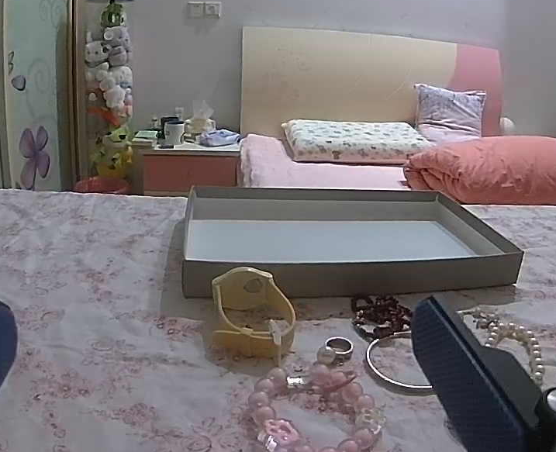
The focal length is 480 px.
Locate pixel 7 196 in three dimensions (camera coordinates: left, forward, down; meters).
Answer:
(0.371, 0.582, -0.034)

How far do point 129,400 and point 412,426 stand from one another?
0.172 metres

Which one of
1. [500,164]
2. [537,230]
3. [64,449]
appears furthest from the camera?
[500,164]

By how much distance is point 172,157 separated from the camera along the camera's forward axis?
212.7cm

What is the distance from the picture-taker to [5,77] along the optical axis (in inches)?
56.84

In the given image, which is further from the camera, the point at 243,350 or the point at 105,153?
the point at 105,153

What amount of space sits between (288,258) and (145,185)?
1.812 m

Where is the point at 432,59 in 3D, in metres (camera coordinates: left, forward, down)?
(-0.854, 2.372, -0.870)

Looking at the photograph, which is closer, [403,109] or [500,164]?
[500,164]

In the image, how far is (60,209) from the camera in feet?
1.830

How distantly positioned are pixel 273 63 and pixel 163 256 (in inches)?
79.66

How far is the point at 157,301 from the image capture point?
1.254ft

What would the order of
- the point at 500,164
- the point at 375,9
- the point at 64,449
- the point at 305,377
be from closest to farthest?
the point at 64,449 < the point at 305,377 < the point at 500,164 < the point at 375,9

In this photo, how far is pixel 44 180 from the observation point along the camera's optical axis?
196.0 centimetres

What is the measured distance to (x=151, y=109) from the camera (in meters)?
2.370

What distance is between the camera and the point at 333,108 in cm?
239.6

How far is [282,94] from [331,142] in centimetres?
47.3

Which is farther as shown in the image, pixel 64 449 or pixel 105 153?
pixel 105 153

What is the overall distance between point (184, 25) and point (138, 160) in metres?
0.739

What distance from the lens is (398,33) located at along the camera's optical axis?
7.789 ft

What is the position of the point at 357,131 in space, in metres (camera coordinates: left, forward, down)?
(-0.385, 2.222, -0.442)

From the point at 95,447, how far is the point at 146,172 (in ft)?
6.619

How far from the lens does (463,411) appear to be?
9.0cm
